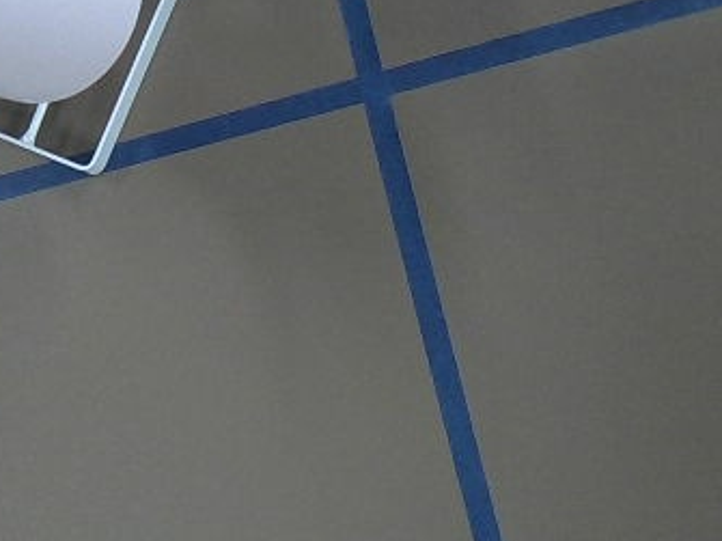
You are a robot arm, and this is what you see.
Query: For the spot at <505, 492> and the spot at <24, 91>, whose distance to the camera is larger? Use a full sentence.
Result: From the camera's viewpoint, the farther of the spot at <505, 492> and the spot at <24, 91> is the spot at <505, 492>.
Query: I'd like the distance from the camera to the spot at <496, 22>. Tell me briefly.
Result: The scene depth at the spot at <496, 22> is 38.4 centimetres.
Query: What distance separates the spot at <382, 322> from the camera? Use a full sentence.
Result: From where the picture was taken, the spot at <382, 322> is about 38.0 centimetres away.
